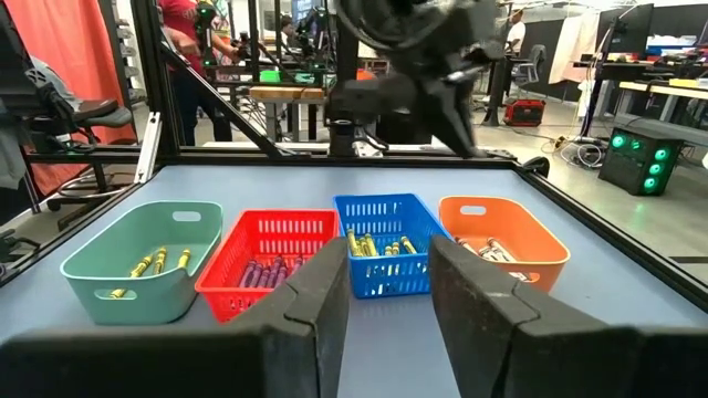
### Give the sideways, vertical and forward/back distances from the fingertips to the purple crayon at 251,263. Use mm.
left by 125 mm, down by 152 mm, forward by 254 mm

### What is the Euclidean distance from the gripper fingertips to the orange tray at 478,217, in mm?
393 mm

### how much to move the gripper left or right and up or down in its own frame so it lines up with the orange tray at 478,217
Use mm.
right by 152 mm, down by 131 mm

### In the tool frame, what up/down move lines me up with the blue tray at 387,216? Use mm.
down by 133 mm

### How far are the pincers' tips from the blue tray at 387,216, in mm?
371 mm

